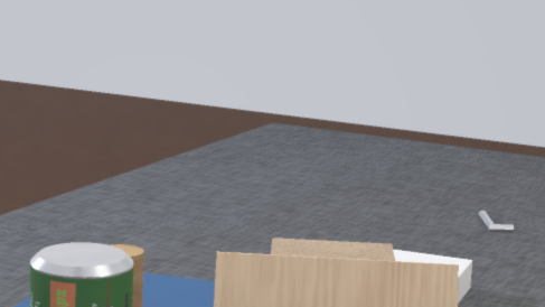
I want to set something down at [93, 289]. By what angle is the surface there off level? 90 degrees
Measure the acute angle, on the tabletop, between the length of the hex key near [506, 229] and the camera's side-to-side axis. 88 degrees
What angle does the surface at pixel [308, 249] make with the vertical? 90 degrees
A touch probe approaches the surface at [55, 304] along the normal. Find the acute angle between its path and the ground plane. 0 degrees
